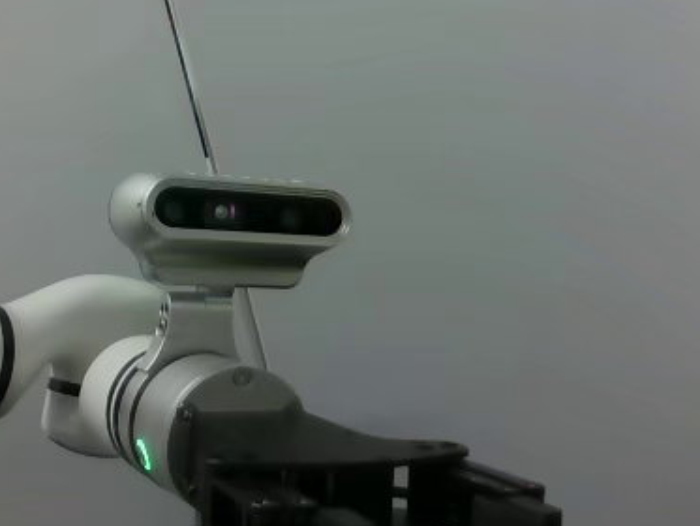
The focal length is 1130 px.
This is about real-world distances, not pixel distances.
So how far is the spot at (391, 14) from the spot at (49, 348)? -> about 37.7 centimeters
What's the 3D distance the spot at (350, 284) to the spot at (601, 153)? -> about 19.9 centimeters
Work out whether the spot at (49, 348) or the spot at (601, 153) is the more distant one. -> the spot at (601, 153)
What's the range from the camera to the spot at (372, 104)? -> about 75.1 centimeters
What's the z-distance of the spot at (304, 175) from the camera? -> about 73.8 centimeters
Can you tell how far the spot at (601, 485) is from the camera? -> about 76.5 centimeters
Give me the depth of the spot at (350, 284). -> about 74.0 centimeters
